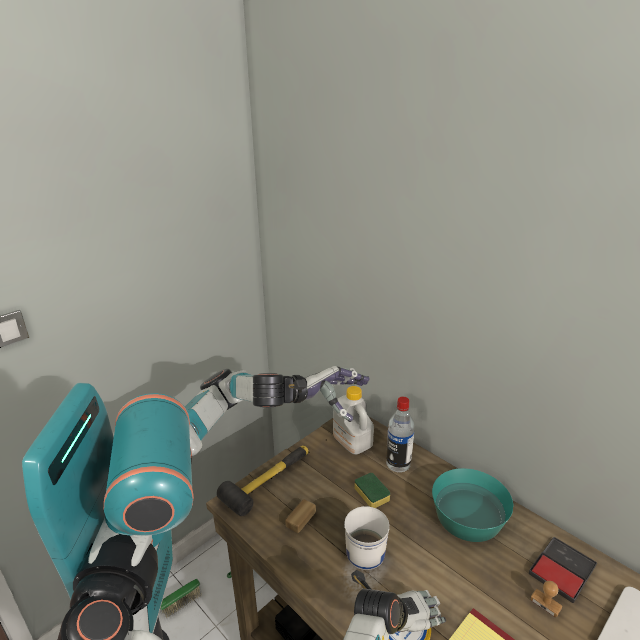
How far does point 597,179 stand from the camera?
1035mm

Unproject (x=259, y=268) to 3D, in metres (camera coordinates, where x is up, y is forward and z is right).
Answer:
(0.195, 1.962, -0.229)

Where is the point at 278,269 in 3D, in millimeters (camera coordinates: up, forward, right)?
(185, 1896, -152)

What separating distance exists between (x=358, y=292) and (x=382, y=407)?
1.336 ft

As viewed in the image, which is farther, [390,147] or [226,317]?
[226,317]

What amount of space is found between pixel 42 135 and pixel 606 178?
1.301 meters

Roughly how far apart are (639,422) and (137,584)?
3.498ft

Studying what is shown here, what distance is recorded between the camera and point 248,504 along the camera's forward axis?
4.669 ft

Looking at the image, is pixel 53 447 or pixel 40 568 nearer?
pixel 53 447

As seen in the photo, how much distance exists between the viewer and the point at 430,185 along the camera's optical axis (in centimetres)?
131.5

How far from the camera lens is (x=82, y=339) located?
155.1cm

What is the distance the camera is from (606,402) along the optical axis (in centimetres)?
118.1

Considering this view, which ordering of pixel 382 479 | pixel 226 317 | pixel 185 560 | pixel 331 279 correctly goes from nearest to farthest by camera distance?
1. pixel 382 479
2. pixel 331 279
3. pixel 226 317
4. pixel 185 560

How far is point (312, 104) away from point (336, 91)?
10.3cm

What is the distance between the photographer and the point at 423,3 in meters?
1.164

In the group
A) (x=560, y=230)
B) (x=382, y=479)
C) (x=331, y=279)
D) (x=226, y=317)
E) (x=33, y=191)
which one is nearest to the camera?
(x=560, y=230)

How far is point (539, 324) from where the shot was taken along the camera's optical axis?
4.045 feet

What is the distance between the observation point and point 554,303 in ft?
3.899

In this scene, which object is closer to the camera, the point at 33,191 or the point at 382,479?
the point at 33,191

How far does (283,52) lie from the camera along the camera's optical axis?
1514 millimetres

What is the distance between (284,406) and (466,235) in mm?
1194

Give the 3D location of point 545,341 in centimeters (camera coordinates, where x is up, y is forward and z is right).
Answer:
(-5.1, 123.7, 53.8)

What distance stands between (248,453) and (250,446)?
3.4 centimetres
